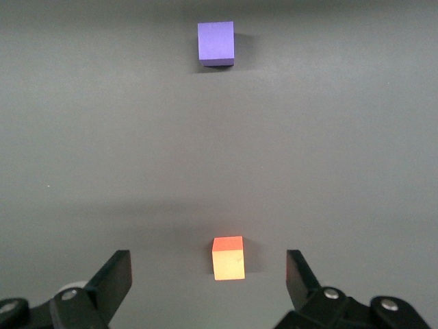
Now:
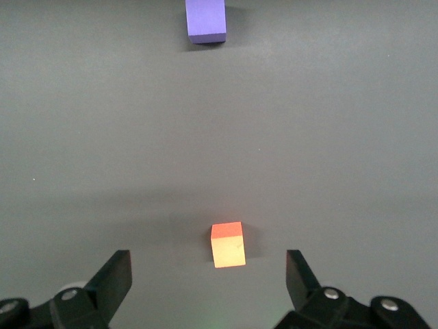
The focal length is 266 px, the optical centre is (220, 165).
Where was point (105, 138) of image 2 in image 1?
[117, 150]
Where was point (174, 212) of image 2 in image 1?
[178, 224]
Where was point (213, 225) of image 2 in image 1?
[215, 238]
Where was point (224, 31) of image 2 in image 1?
[233, 56]
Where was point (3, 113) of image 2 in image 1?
[26, 123]
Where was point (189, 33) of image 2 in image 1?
[200, 58]
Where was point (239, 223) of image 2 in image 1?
[240, 237]
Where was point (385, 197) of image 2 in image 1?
[385, 219]
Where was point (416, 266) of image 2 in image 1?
[417, 290]
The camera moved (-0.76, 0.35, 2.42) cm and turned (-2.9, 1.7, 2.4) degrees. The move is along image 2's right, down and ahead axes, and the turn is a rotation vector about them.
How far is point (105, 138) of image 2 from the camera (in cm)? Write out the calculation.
Match in image 1: (117, 150)
Lens distortion: small
Corrected for the turn = (117, 150) rotated by (2.9, -1.7, -2.4) degrees = (107, 141)
Parallax in y = 141 − 138 = 3 px, too small to triangulate
Depth by eye ≈ 52.2 cm
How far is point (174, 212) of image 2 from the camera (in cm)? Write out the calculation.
Match in image 1: (178, 224)
Lens distortion: small
Corrected for the turn = (178, 224) rotated by (2.9, -1.7, -2.4) degrees = (173, 212)
Parallax in x = 173 − 174 = -1 px, too small to triangulate
Depth by eye ≈ 55.6 cm
